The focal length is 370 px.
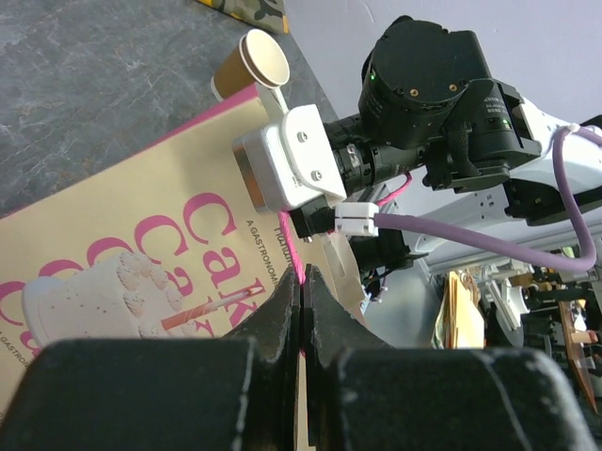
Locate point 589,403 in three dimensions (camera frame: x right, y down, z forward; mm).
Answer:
(2260, 1414, 2913)

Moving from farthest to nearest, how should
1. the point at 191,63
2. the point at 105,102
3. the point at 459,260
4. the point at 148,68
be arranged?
the point at 459,260, the point at 191,63, the point at 148,68, the point at 105,102

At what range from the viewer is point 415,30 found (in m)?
0.206

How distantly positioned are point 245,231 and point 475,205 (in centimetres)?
40.4

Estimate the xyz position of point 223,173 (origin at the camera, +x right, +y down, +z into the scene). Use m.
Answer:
(-0.050, -0.033, 0.224)

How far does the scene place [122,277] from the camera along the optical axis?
0.240 metres

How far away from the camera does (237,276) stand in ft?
0.777

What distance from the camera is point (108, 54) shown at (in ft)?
1.517

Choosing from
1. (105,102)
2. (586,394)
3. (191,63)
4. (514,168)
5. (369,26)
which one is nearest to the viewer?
(514,168)

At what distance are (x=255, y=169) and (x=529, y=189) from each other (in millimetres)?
412

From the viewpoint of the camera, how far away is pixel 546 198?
1.444 feet

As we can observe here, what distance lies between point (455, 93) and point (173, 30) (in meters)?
0.518

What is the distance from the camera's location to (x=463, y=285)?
1.088 m

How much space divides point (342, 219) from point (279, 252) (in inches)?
2.78

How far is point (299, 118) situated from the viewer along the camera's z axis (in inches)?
6.98

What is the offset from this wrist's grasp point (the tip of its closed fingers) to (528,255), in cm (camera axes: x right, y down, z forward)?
(10.6, -0.5, 2.3)

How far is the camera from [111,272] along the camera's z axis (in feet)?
0.790

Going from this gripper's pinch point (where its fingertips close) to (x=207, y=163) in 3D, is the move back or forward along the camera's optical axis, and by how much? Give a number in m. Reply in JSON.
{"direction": "forward", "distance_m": 0.071}

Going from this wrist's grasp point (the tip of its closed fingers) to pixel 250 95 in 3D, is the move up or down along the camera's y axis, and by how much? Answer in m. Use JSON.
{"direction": "up", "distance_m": 0.093}

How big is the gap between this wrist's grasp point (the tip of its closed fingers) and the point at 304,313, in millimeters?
52

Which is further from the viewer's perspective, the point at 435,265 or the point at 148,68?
the point at 435,265

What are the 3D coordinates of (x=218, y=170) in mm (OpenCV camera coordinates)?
(-53, -34, 223)

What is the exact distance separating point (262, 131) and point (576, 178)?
36.3 centimetres

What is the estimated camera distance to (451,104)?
0.664ft

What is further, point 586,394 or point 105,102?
point 586,394

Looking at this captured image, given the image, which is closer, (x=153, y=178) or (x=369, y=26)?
(x=153, y=178)

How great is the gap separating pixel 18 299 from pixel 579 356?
391.4cm
